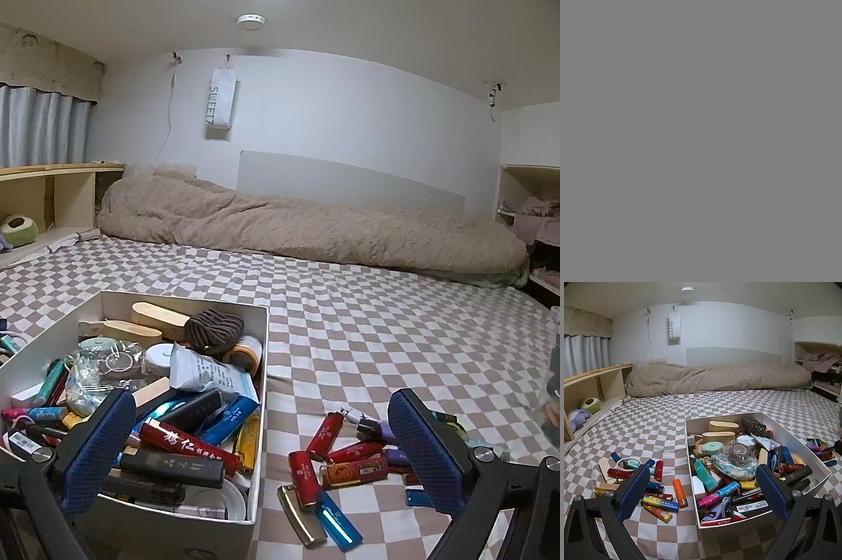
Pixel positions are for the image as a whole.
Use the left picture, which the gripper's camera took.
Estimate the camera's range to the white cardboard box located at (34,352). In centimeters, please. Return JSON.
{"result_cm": 24.2}

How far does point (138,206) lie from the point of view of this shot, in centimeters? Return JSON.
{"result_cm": 107.9}

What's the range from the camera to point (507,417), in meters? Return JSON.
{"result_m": 0.350}

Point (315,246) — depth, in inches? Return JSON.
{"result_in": 42.8}

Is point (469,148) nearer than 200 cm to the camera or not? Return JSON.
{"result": true}

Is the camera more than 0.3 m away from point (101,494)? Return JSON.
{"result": false}

